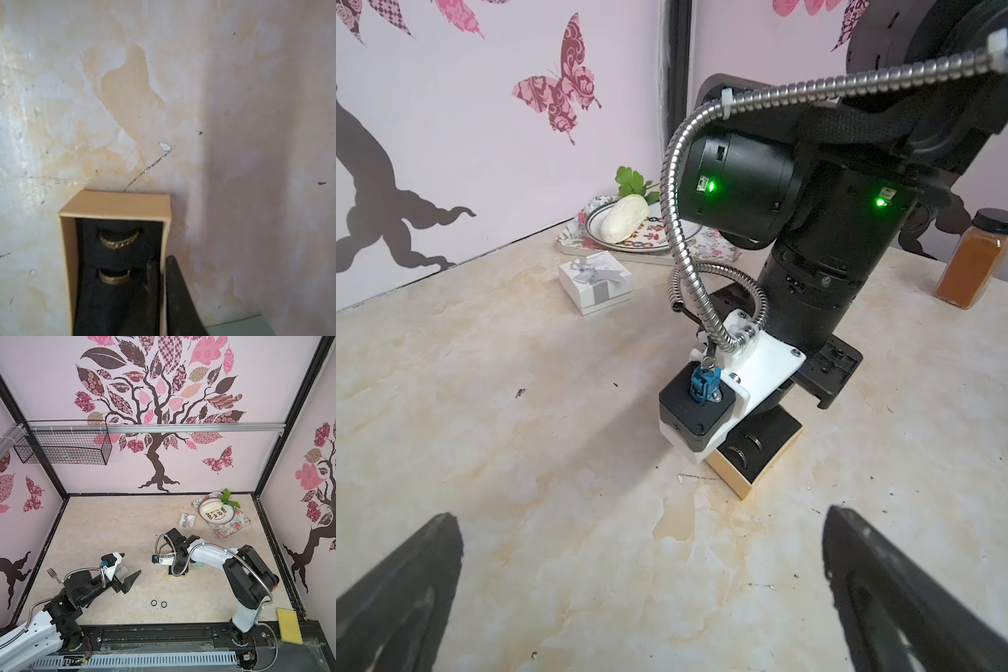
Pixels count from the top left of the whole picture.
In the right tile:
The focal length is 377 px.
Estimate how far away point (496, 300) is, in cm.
51.1
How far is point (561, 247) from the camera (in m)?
0.60
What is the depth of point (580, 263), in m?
0.50
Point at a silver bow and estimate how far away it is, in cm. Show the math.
Pixel: (595, 275)
Endpoints: (573, 270), (621, 273)
Size in pixels = sqrt((621 - 573)**2 + (273 - 270)**2) = 48 px
Actual size ~ 6.4 cm
Depth = focal length * actual size / size in pixels = 377 * 6.4 / 48 = 50.3 cm
